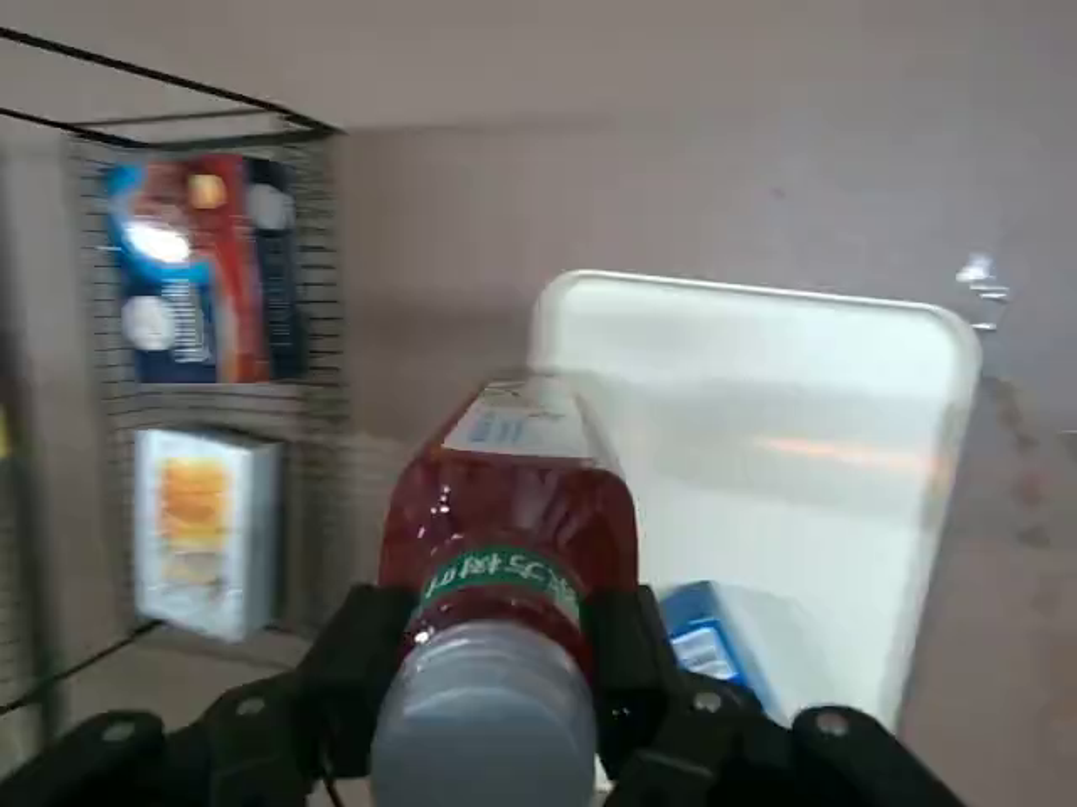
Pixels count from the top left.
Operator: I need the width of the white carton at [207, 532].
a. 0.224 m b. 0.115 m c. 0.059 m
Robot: b
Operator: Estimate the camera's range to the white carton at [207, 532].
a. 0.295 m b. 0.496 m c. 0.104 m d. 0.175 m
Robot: b
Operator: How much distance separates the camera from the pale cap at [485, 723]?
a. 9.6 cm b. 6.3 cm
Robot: a
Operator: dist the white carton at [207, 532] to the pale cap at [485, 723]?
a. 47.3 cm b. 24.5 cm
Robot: a
